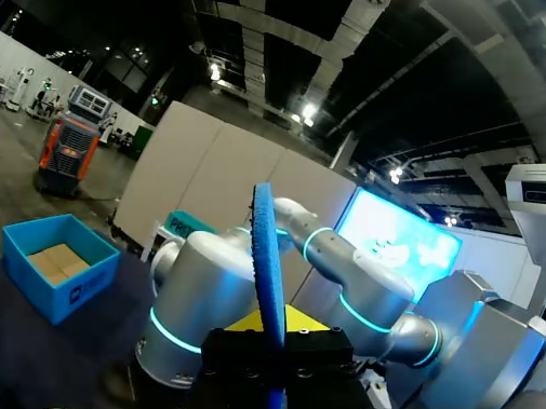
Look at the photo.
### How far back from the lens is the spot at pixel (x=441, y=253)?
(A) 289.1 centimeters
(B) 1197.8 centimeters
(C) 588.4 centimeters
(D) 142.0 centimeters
D

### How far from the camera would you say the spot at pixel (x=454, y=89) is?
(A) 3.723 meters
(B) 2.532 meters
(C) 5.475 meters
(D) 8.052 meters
B

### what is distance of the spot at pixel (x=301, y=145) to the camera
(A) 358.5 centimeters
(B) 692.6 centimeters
B

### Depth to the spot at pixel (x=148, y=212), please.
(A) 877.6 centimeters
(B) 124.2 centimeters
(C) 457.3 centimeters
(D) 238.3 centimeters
D

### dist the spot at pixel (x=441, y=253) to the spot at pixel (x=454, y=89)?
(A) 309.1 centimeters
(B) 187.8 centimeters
A

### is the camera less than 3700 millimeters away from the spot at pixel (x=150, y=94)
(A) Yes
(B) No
B

